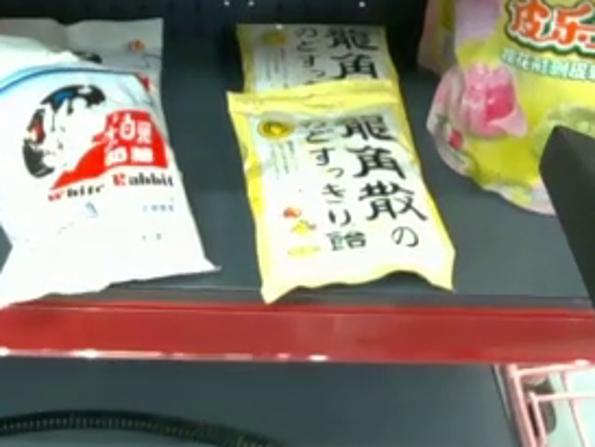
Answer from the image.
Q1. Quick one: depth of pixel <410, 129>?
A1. 55.6 cm

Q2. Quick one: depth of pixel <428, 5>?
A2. 57.6 cm

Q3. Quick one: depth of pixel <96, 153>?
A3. 44.4 cm

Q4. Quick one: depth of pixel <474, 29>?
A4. 48.5 cm

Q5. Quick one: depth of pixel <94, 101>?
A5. 45.4 cm

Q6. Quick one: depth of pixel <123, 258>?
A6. 42.0 cm

